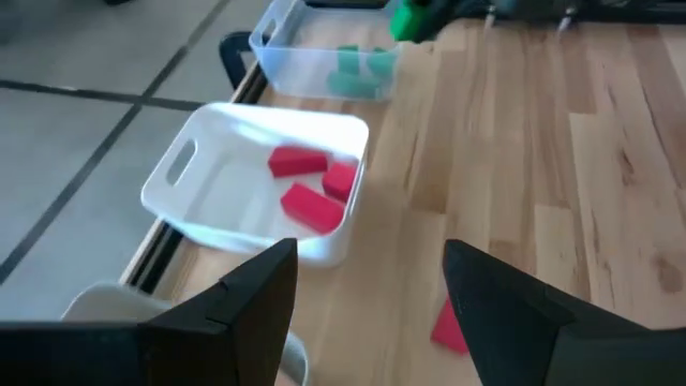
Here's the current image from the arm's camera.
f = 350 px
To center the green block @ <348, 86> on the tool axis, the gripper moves 7 millimeters left and 35 millimeters up.
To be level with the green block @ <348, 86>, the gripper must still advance 392 millimeters.
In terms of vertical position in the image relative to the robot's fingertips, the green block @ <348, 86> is further up.
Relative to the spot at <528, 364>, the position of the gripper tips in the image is higher.
